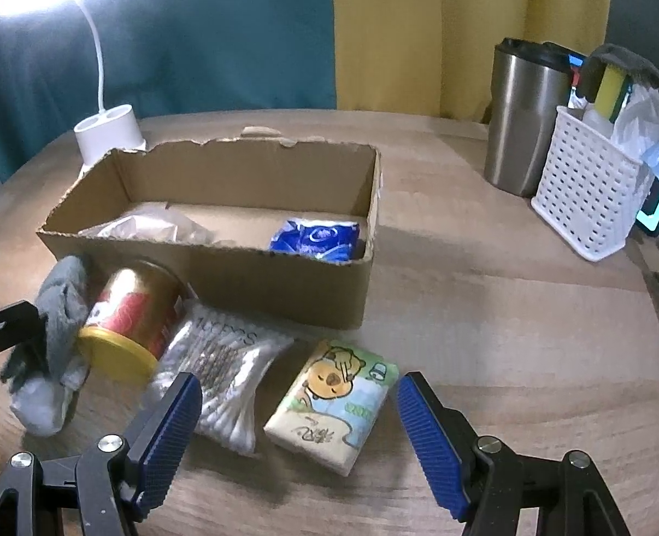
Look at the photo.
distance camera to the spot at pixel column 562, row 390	174mm
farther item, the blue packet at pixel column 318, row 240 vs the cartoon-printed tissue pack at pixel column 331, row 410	The blue packet
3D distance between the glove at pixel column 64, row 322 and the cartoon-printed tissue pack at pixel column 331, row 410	147mm
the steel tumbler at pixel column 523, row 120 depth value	271mm
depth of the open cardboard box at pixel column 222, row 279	193mm
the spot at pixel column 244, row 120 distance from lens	479mm
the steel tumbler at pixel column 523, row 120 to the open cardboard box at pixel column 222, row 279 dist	309mm
